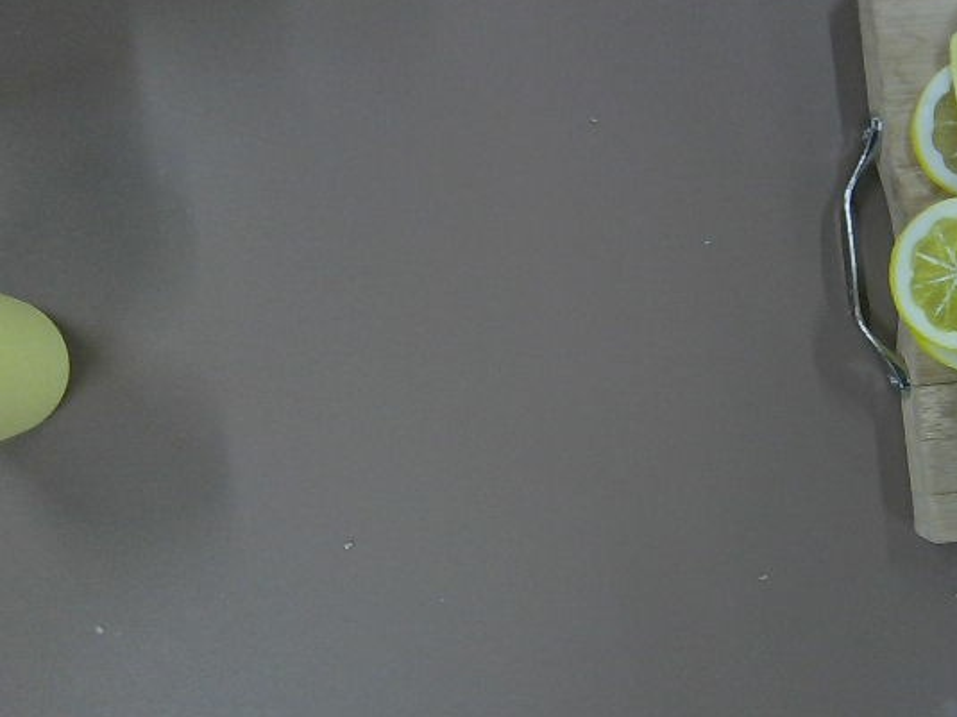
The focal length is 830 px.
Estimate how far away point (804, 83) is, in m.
0.352
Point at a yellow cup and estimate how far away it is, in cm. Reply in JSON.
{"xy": [33, 353], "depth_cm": 31.0}
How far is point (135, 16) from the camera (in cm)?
34.4
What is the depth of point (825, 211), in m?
0.352
